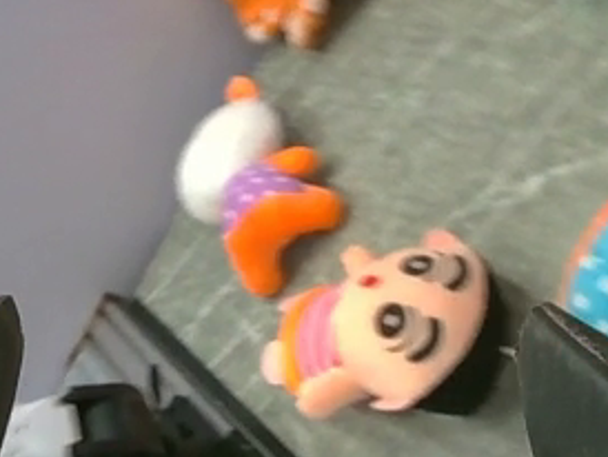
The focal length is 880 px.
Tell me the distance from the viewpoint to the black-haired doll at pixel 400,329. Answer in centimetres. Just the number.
52.5
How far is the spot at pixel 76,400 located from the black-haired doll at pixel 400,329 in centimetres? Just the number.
25.3
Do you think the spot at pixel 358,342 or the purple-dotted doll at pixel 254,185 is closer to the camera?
spot at pixel 358,342
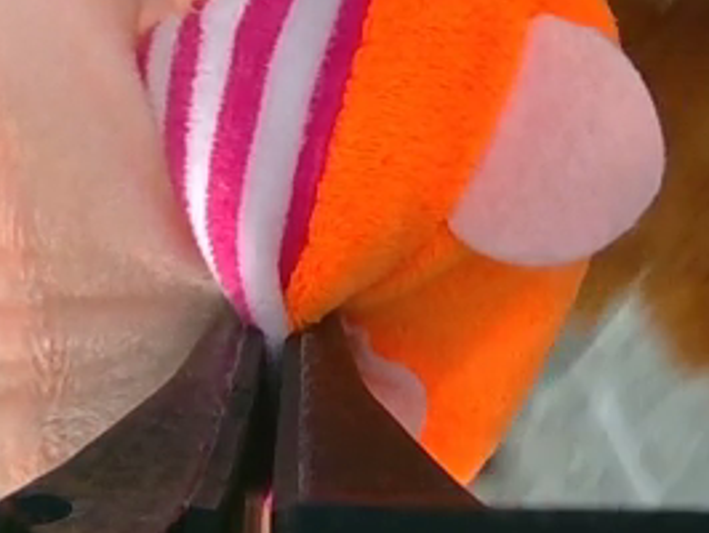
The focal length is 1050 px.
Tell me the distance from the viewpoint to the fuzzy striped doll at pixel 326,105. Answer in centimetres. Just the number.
12.1
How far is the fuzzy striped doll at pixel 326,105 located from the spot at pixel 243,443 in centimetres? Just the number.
4.3
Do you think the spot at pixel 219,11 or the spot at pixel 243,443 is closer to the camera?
spot at pixel 243,443
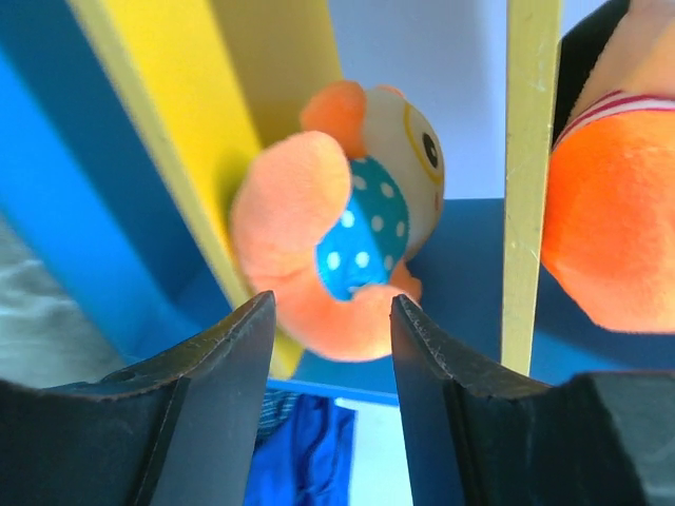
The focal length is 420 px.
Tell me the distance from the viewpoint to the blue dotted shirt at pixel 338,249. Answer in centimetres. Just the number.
18.2
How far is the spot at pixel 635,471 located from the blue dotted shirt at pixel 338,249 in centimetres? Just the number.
15.6
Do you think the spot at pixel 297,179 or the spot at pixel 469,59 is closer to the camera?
spot at pixel 297,179
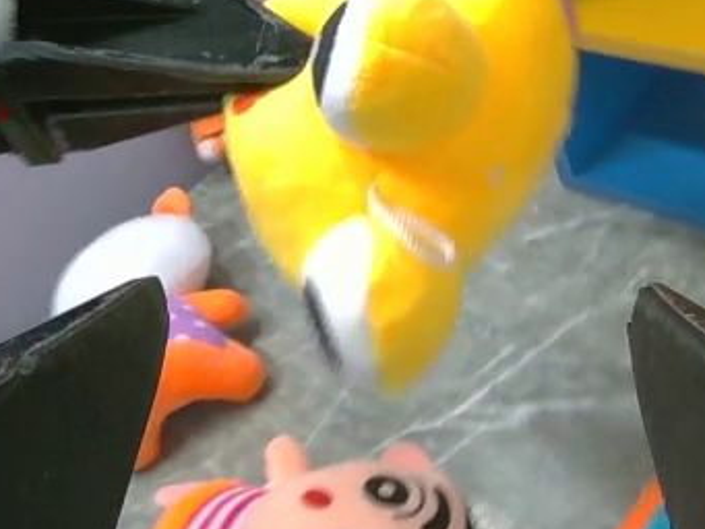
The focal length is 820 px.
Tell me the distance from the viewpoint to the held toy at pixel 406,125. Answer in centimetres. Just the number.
17.7
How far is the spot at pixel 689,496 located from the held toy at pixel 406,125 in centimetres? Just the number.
9.6
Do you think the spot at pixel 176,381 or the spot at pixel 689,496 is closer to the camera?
spot at pixel 689,496
